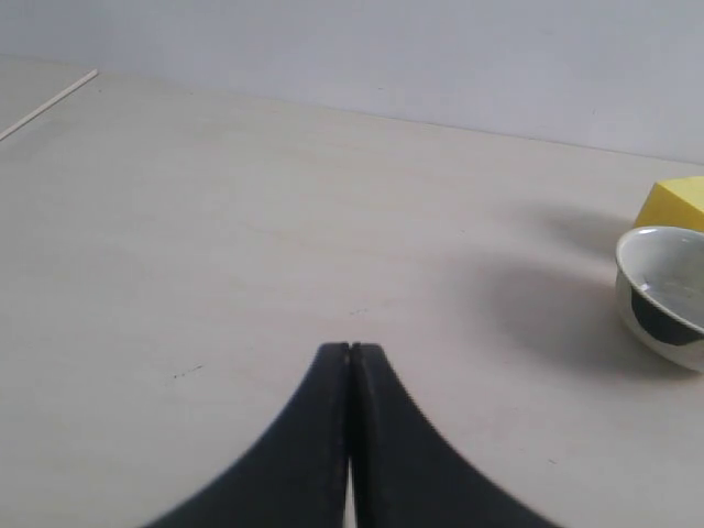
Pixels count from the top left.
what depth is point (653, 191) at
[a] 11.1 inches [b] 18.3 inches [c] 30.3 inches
b
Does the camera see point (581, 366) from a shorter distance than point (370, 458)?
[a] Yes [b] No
b
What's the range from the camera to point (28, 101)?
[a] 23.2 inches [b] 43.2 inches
a
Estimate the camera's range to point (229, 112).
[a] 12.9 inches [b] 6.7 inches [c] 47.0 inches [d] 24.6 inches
d
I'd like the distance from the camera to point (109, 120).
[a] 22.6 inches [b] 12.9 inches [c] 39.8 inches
a
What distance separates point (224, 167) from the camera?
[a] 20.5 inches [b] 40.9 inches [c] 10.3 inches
a
